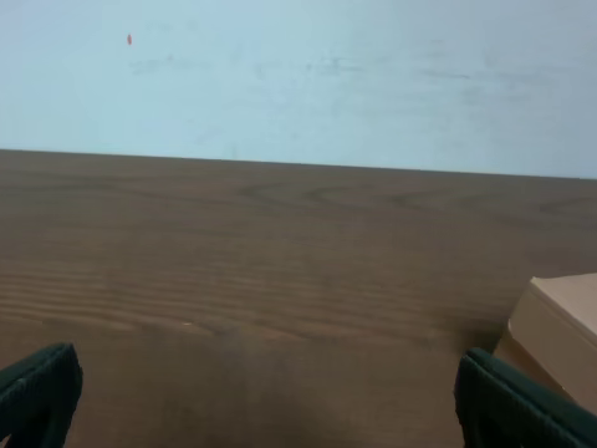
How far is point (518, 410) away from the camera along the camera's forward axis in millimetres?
75

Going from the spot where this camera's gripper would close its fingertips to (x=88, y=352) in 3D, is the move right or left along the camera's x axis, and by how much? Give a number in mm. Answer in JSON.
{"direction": "left", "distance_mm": 149}

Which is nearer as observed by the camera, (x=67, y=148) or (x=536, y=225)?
(x=536, y=225)

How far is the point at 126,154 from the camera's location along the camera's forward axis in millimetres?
599

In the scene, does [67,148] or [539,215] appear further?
[67,148]

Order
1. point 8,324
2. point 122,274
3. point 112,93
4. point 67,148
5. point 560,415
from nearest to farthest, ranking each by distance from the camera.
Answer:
point 560,415 < point 8,324 < point 122,274 < point 112,93 < point 67,148

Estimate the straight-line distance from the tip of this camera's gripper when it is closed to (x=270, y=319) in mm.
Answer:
248

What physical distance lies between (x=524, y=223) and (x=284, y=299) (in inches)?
12.84

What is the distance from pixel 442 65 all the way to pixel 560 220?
24.3cm

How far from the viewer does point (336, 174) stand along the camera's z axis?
0.591m

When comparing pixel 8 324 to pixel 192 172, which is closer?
pixel 8 324

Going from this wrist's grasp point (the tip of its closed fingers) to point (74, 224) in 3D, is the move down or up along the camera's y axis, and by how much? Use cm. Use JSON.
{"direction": "up", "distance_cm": 3.3}

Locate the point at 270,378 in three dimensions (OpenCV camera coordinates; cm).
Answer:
(-2.1, 11.1, 28.7)

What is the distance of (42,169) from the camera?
54.7 centimetres

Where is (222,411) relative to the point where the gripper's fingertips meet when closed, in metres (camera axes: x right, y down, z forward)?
(-0.042, 0.090, 0.168)

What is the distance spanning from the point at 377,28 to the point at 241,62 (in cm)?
17.7

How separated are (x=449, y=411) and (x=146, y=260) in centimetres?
29.0

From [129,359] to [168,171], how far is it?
13.23 inches

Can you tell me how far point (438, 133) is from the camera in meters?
0.587

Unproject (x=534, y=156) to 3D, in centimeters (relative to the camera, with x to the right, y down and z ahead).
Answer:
(33.7, -9.8, 60.8)

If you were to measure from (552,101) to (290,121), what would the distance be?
352 millimetres

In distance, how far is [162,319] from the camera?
12.87 inches

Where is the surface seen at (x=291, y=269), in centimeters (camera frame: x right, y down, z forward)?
(-0.8, 4.5, 39.9)

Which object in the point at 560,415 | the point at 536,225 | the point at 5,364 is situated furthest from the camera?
the point at 536,225

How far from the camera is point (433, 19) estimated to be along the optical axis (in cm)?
51.0

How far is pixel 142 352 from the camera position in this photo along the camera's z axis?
29.5 centimetres

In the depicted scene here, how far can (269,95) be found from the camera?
554mm
